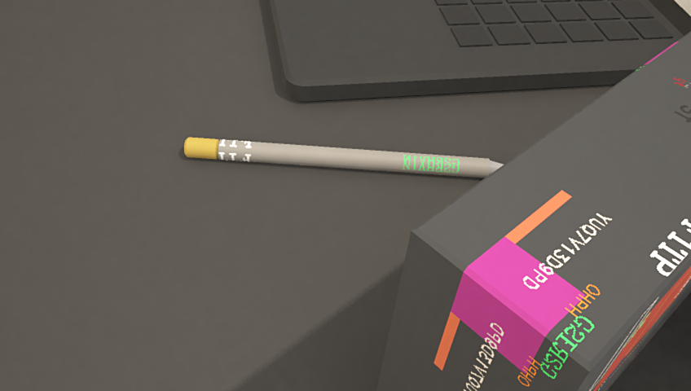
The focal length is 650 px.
Query: Depth estimate for the pen at (x=339, y=157), please.
Result: ~24.9 centimeters
Query: Which is further into the scene, the spot at pixel (x=318, y=205) or the spot at pixel (x=546, y=124)?
Result: the spot at pixel (x=546, y=124)
Query: Next, the distance between the pen at (x=339, y=157) and the spot at pixel (x=187, y=242).
Result: ~6.6 centimeters
Query: Looking at this photo, is the spot at pixel (x=187, y=242) or the spot at pixel (x=190, y=63) farther from where the picture was taken?
Result: the spot at pixel (x=190, y=63)
Query: Range to the spot at pixel (x=453, y=1)?
Result: ~32.9 centimeters
